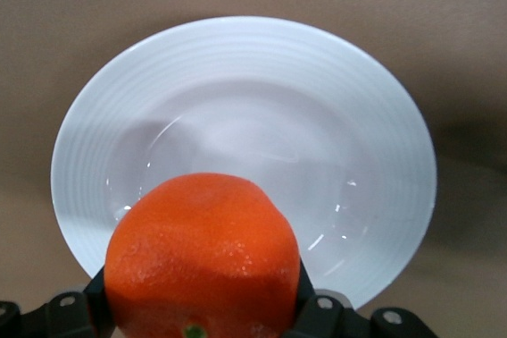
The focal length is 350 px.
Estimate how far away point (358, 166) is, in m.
0.200
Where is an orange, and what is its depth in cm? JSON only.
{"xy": [203, 261], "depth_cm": 10.5}
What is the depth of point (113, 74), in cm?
17.0
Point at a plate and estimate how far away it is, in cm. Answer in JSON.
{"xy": [272, 102], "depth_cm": 19.1}
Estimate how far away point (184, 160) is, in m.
0.215
